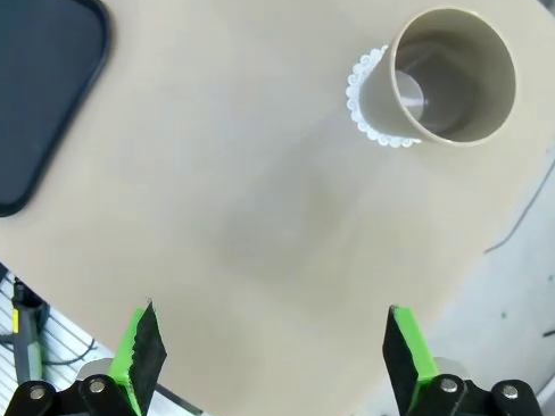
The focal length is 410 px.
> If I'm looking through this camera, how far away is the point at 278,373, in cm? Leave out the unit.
41.9
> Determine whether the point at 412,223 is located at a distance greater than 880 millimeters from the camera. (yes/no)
No.
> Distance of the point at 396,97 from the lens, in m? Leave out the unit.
0.225
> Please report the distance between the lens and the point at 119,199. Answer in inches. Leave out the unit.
15.5
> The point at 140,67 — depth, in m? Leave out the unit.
0.374
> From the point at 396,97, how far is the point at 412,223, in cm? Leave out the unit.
19.6
